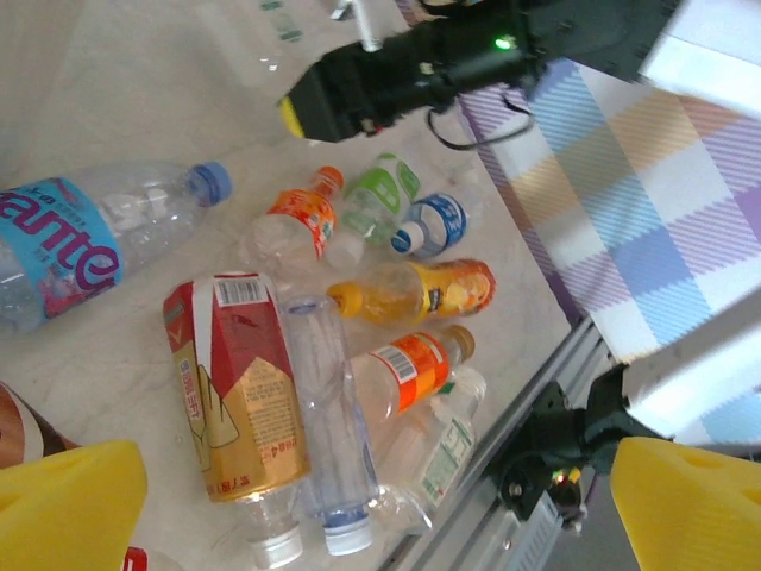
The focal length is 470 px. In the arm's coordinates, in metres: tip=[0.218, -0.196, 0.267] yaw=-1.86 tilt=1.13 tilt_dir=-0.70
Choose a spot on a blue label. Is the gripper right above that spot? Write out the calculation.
Blue label: at (62, 243)
Spot straight below the gripper: (92, 524)
Gap right in the picture: about -0.063 m
Gap up in the picture: about 0.123 m
Picture right, in the arm's axes = (cos(yaw), sin(yaw)) = (cos(-1.86), sin(-1.86)) = (-0.285, -0.958)
Picture up, in the arm's axes = (-sin(yaw), cos(yaw)) = (0.958, -0.285)
Move = gap right * picture right + gap up * picture up = -0.063 * (-0.285, -0.958) + 0.123 * (0.958, -0.285) = (0.136, 0.025) m
Target = tip + move = (0.218, -0.196) + (0.136, 0.025) = (0.354, -0.171) m
Length of the move = sqrt(0.136^2 + 0.025^2) = 0.138 m
Lined up (within 0.02 m)? 0.138 >= 0.02, so no
